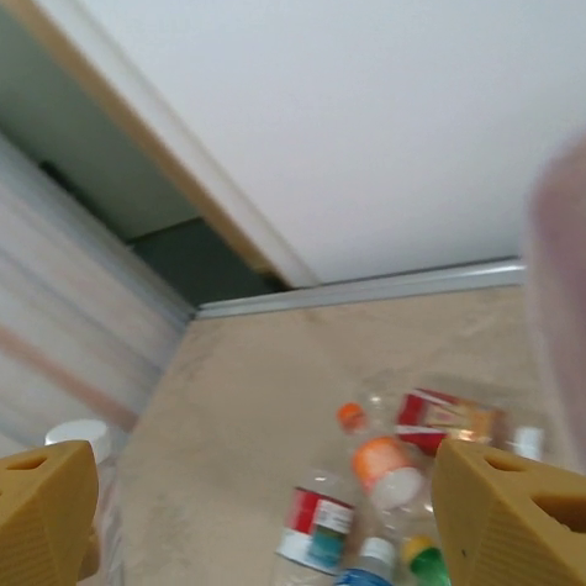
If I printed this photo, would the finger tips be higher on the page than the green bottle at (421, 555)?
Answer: Yep
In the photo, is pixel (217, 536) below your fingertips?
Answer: Yep
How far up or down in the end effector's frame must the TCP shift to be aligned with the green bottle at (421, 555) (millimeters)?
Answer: Down by 325 millimeters
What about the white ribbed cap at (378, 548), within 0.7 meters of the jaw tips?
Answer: Yep
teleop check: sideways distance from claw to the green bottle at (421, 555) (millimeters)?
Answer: Right by 136 millimeters
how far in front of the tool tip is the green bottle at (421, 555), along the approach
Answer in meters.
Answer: Around 0.203 meters
